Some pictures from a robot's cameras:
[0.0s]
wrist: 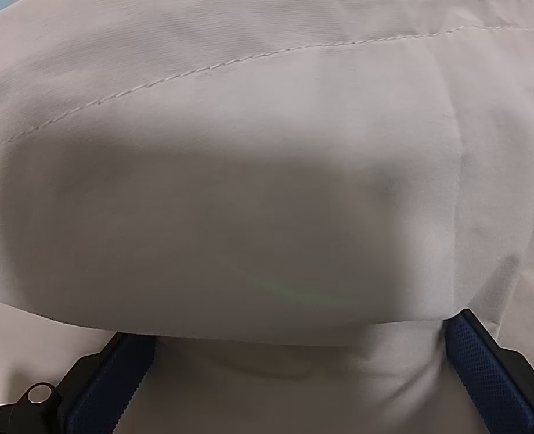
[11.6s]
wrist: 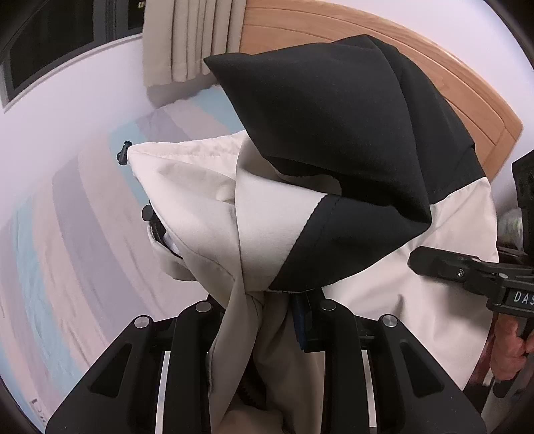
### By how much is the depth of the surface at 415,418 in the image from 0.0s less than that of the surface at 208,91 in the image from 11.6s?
32.4 inches

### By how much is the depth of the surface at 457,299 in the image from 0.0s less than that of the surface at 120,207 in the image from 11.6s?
14.6 inches

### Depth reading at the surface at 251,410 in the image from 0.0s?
approximately 4.1 inches

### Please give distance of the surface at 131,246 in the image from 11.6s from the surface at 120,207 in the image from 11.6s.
approximately 5.5 inches

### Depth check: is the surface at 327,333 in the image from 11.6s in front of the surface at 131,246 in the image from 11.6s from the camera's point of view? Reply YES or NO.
YES

